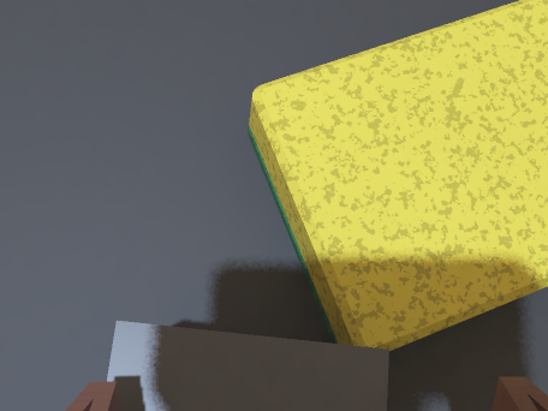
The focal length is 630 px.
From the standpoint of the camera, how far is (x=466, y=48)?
16.1cm

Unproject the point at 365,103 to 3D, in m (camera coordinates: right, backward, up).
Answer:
(0.022, -0.155, 0.025)

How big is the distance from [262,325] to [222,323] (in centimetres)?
1.0

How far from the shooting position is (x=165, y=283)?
165 mm

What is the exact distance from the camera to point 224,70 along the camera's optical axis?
183 mm

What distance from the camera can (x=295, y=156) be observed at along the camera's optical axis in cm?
15.0

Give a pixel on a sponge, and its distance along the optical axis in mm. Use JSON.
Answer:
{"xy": [477, 160], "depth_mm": 153}

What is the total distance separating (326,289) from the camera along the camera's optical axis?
0.148 meters

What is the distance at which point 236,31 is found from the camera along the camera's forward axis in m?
0.186

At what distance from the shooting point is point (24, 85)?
17.6cm

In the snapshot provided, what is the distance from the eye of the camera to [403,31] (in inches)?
7.53

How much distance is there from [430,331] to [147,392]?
0.215 feet

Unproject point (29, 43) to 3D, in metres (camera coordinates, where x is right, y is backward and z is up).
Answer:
(-0.070, -0.180, 0.046)
